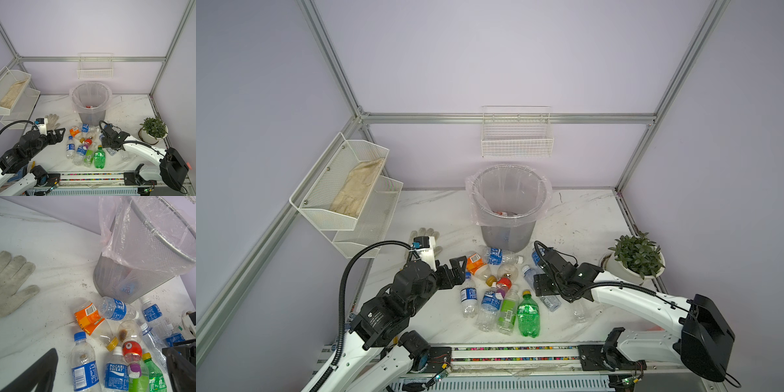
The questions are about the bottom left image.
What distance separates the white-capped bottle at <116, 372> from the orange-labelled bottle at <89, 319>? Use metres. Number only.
0.148
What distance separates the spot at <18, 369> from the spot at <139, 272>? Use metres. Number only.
0.338
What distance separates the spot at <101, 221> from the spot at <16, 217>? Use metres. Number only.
0.363
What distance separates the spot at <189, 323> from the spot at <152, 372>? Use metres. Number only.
0.174
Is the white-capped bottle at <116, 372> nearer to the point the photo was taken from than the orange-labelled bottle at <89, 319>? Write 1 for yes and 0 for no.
1
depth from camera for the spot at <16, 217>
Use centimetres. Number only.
44.7
